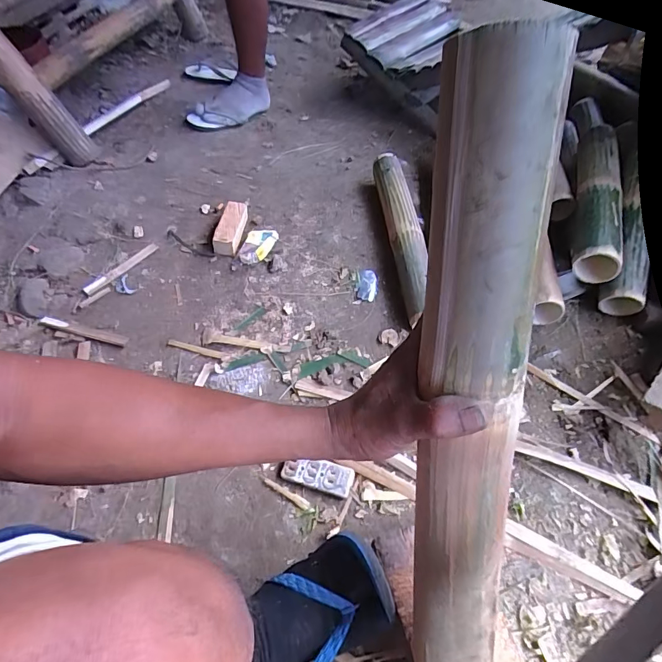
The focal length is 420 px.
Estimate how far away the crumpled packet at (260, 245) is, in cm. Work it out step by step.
Opposite edges: (267, 229), (246, 265)
Real size: about 9.1 cm
Apparent size = sqrt((267 - 246)^2 + (265 - 229)^2) = 42 px
Distance from the camera = focal length * real size / apparent size = 420 * 9.1 / 42 = 91.0 cm
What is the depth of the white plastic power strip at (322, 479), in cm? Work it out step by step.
Opposite edges: (283, 463), (352, 485)
Real size: about 10.7 cm
Apparent size = sqrt((352 - 283)^2 + (485 - 463)^2) = 72 px
Distance from the camera = focal length * real size / apparent size = 420 * 10.7 / 72 = 62.4 cm
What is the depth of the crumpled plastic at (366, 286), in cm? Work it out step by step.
Opposite edges: (366, 269), (366, 302)
Real size: about 6.8 cm
Apparent size = 302 - 269 = 33 px
Distance from the camera = focal length * real size / apparent size = 420 * 6.8 / 33 = 86.5 cm
